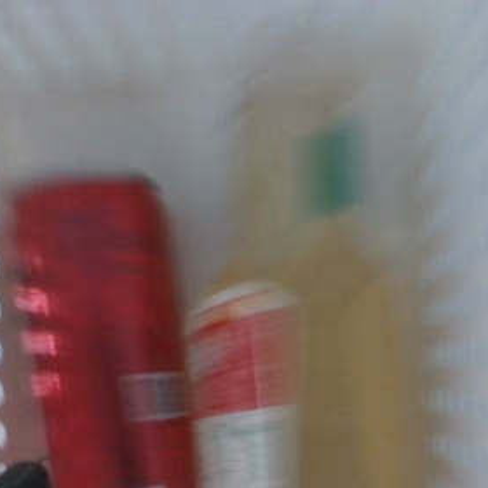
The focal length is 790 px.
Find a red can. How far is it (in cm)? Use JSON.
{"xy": [96, 295], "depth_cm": 24.7}
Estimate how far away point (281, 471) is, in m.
0.248
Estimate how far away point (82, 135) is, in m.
0.297
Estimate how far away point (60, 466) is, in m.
0.246
